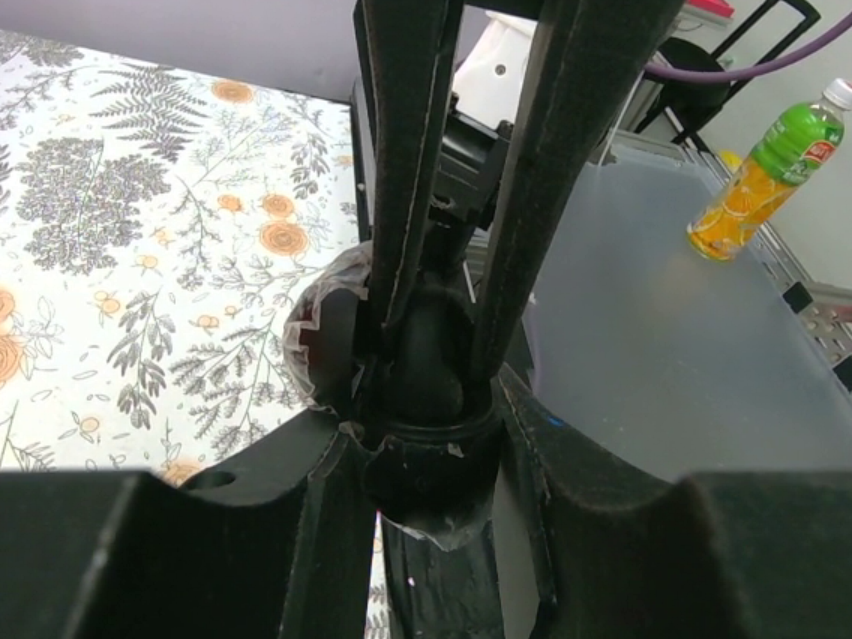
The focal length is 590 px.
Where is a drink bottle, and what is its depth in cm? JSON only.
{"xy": [759, 182], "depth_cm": 61.9}
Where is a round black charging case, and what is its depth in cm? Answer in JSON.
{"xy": [423, 450], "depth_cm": 8.9}
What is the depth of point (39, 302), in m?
0.37
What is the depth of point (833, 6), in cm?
158.1
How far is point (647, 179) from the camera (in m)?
0.78
